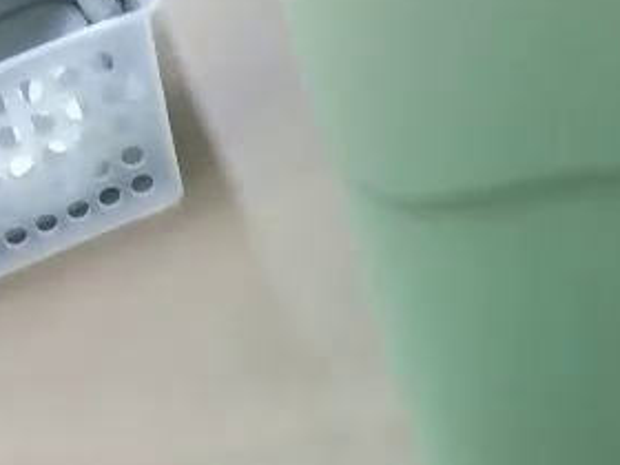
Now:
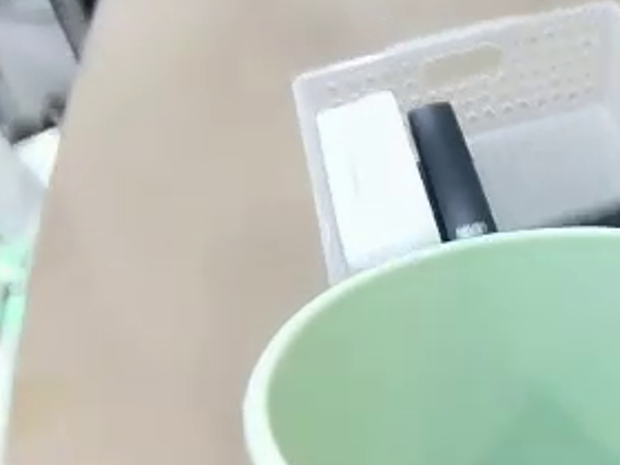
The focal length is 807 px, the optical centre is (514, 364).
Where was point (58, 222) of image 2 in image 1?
out of view
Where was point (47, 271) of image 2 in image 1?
out of view
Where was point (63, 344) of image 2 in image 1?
out of view
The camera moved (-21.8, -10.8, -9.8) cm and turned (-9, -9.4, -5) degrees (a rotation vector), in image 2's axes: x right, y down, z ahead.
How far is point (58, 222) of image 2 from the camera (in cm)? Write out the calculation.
In image 1: out of view, so can't triangulate
Depth ≈ 58.3 cm
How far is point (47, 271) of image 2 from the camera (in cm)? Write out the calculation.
In image 1: out of view, so can't triangulate
Depth ≈ 54.8 cm
